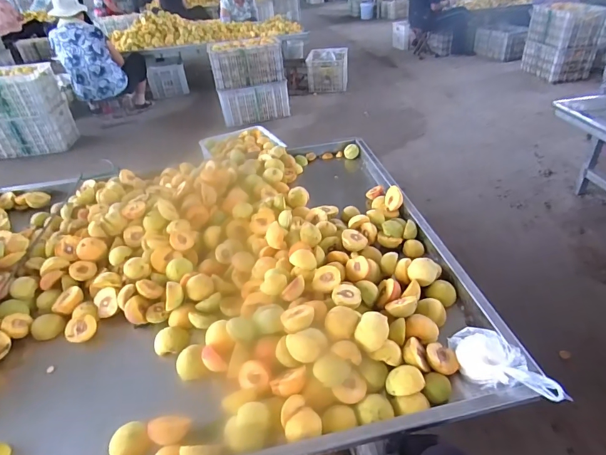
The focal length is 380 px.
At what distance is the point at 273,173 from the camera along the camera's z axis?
1.290 m

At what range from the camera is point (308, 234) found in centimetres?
96.1

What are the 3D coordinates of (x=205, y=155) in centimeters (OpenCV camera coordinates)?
(-53.4, -39.6, 213.0)

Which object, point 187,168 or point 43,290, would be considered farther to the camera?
point 187,168

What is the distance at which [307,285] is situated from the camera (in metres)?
0.835

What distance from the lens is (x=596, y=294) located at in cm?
150.3

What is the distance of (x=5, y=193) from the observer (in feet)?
4.573

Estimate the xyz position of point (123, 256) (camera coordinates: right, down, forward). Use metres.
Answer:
(-0.471, 0.077, 1.030)

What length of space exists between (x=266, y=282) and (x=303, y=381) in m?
0.224

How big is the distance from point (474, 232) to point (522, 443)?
1262 mm

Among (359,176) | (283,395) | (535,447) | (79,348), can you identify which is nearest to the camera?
(283,395)

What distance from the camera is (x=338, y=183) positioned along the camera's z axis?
4.752 ft

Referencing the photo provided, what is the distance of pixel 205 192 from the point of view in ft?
3.693

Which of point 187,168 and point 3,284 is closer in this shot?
point 3,284

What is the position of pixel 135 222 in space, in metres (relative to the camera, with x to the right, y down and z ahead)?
(-0.461, -0.013, 1.082)

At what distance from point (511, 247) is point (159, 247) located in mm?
1663

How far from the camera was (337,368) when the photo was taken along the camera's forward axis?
67.1cm

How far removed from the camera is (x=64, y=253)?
39.70 inches

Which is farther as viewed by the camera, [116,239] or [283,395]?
[116,239]

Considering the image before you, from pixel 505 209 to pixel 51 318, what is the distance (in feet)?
6.454

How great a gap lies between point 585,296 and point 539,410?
0.816 m

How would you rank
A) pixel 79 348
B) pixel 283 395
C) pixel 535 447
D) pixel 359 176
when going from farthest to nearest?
pixel 359 176, pixel 535 447, pixel 79 348, pixel 283 395

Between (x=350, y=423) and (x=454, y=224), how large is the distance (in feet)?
5.553
